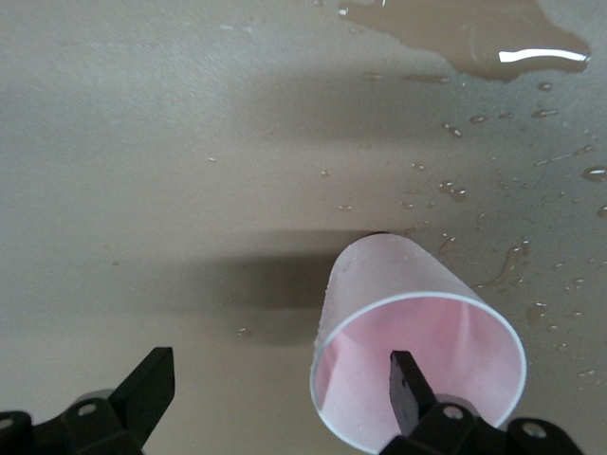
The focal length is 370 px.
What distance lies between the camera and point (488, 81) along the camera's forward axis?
0.17 m

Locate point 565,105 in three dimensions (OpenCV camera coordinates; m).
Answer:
(0.125, -0.061, 0.176)

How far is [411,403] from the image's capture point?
121 millimetres

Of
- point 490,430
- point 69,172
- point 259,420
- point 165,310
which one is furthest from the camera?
point 259,420

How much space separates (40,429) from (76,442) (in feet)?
0.07

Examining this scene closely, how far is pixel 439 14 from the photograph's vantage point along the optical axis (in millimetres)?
164

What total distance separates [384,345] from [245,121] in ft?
0.45

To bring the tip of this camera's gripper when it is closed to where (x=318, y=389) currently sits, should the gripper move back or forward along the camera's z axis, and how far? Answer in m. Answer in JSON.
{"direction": "back", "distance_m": 0.026}

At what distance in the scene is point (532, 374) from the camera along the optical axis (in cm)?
23.3

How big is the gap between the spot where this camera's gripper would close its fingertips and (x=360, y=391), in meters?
0.04

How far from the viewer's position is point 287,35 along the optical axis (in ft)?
0.55

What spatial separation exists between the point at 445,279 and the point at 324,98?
0.10 m

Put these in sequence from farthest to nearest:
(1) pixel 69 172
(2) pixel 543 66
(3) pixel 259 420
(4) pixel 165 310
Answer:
(3) pixel 259 420 > (4) pixel 165 310 > (1) pixel 69 172 > (2) pixel 543 66

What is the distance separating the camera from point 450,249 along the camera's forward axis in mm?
203

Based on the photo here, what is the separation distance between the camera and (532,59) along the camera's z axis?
0.17 m

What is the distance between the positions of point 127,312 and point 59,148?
0.329ft

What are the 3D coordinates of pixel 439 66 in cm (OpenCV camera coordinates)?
(6.2, -7.7, 17.1)

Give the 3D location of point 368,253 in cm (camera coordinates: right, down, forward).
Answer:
(2.9, 1.0, 17.4)

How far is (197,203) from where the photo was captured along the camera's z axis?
0.20 meters

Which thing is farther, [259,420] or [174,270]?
[259,420]

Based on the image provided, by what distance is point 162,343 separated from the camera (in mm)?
230

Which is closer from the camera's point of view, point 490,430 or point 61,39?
point 490,430

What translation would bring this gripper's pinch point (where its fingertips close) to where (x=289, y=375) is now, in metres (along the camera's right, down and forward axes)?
(-0.001, 0.031, 0.073)

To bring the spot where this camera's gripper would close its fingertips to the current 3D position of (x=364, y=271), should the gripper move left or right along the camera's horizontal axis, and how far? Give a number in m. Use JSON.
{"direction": "right", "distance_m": 0.035}

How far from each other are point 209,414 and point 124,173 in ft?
0.55

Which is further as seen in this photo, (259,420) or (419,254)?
(259,420)

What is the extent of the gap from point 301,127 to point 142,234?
0.347 feet
